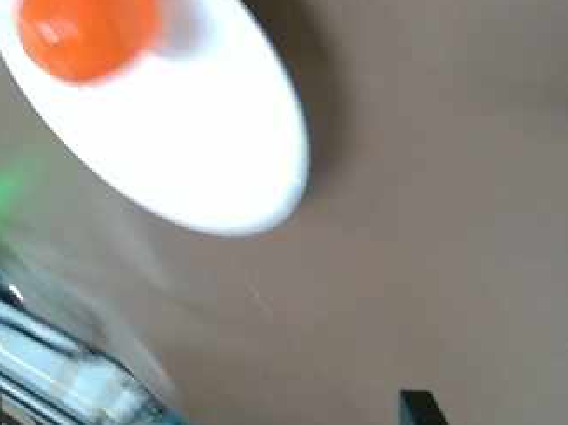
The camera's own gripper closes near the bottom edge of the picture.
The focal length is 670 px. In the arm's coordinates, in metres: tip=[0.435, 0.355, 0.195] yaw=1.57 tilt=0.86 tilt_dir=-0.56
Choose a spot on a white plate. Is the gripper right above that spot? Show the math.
White plate: at (197, 130)
Where the gripper would land: (461, 15)
Error right in the picture ≈ -0.135 m
Error up in the picture ≈ -0.127 m
Picture right, in the arm's axes = (cos(yaw), sin(yaw)) = (cos(1.57), sin(1.57)) = (0.001, 1.000)
Picture up, in the arm's axes = (-sin(yaw), cos(yaw)) = (-1.000, 0.001)
Move = error right × picture right + error up × picture up = -0.135 × (0.001, 1.000) + (-0.127) × (-1.000, 0.001) = (0.127, -0.135) m
Target = tip + move = (0.435, 0.355) + (0.127, -0.135) = (0.562, 0.220) m
Length of the move = √(0.127² + (-0.135)²) = 0.185 m
Lined up (within 0.02 m)? 0.185 ≥ 0.02, so no
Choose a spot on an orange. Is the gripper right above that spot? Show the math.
Orange: at (89, 14)
Where the gripper would land: (461, 15)
Error right in the picture ≈ -0.160 m
Error up in the picture ≈ -0.024 m
Picture right, in the arm's axes = (cos(yaw), sin(yaw)) = (cos(1.57), sin(1.57)) = (0.001, 1.000)
Picture up, in the arm's axes = (-sin(yaw), cos(yaw)) = (-1.000, 0.001)
Move = error right × picture right + error up × picture up = -0.160 × (0.001, 1.000) + (-0.024) × (-1.000, 0.001) = (0.024, -0.160) m
Target = tip + move = (0.435, 0.355) + (0.024, -0.160) = (0.459, 0.195) m
Length of the move = √(0.024² + (-0.160)²) = 0.162 m
Lined up (within 0.02 m)? 0.162 ≥ 0.02, so no
